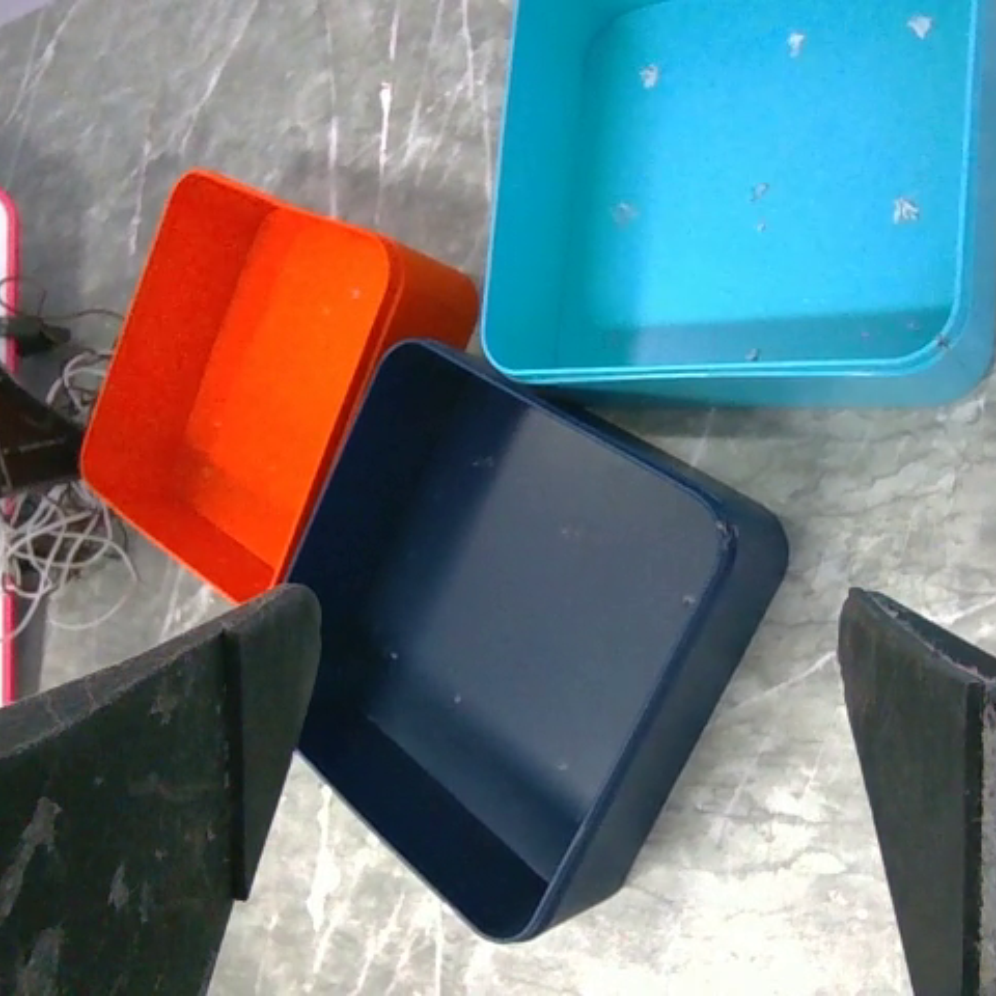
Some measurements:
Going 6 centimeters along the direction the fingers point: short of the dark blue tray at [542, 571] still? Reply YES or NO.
YES.
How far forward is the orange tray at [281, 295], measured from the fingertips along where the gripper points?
About 33.1 centimeters.
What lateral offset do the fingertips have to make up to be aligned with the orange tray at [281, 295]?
18.3 centimeters left.
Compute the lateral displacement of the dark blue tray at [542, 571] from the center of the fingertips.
2.6 centimeters left.
